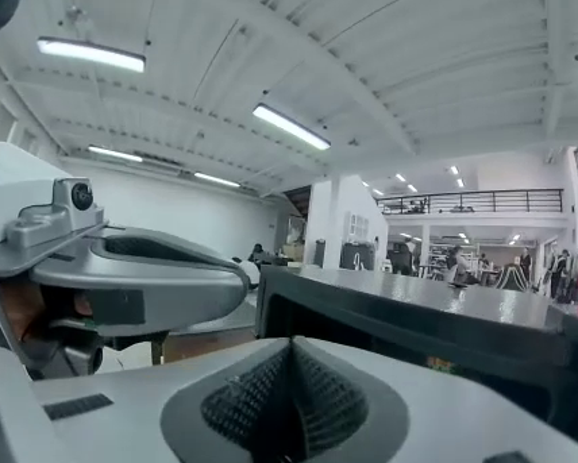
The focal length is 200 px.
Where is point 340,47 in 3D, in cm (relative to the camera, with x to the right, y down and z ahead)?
(59.3, -213.9, 187.4)

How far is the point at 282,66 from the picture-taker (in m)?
2.271

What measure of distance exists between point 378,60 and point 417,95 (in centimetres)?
85.1

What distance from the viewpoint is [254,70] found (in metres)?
2.381

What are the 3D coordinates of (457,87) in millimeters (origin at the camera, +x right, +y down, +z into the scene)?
(2226, -1943, 1918)

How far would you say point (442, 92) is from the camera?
82.90 inches

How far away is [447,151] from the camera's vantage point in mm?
2997

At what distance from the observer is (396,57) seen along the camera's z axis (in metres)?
1.817

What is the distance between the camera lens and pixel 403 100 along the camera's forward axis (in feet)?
8.197

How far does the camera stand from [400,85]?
7.367 ft

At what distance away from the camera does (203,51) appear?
80.46 inches

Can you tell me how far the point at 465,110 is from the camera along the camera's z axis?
2.249 metres

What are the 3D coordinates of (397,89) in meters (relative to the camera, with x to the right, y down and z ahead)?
(1.512, -1.998, 2.335)
